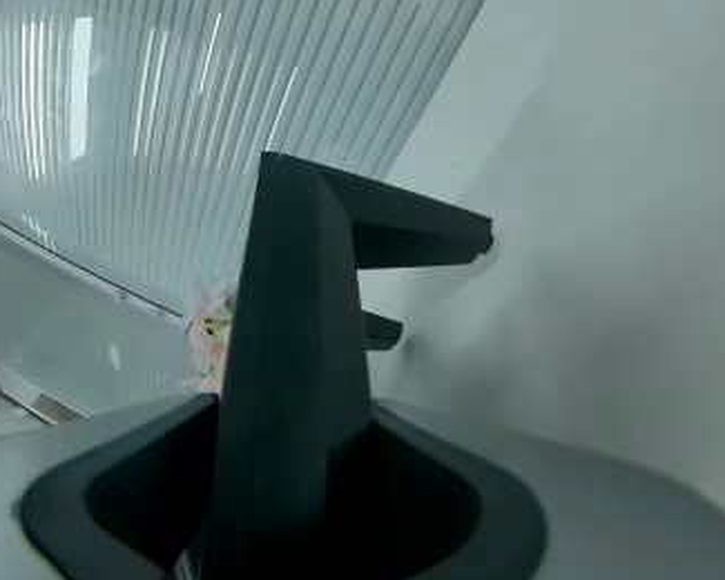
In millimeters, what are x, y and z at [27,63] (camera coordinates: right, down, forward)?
(-532, -364, 298)

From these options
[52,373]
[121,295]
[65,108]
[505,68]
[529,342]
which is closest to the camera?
[529,342]

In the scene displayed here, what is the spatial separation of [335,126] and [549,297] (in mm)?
366

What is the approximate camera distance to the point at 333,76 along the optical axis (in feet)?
1.227

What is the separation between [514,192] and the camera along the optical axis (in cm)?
19.8

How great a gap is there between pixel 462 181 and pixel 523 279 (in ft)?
0.402

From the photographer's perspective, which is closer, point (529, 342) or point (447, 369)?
point (529, 342)

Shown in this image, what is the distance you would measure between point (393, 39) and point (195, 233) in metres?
0.433

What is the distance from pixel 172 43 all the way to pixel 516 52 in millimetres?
411

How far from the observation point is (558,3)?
0.177 metres

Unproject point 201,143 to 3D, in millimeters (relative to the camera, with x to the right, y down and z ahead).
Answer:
(-231, -215, 425)

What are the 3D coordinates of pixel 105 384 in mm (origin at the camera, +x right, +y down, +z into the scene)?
(-874, 370, 962)

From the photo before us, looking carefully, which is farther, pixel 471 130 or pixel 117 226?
pixel 117 226

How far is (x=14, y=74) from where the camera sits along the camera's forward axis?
11.96 inches

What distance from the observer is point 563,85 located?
0.558 ft

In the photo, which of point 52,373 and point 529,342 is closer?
point 529,342

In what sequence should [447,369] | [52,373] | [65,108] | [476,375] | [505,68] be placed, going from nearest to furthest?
[476,375]
[447,369]
[505,68]
[65,108]
[52,373]

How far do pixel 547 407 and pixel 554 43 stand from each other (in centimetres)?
21.3

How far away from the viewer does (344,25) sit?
33.1 centimetres

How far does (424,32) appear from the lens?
33.8 centimetres

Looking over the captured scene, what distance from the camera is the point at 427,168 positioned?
0.339 m

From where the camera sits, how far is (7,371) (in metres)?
1.104

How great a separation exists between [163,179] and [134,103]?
0.131m
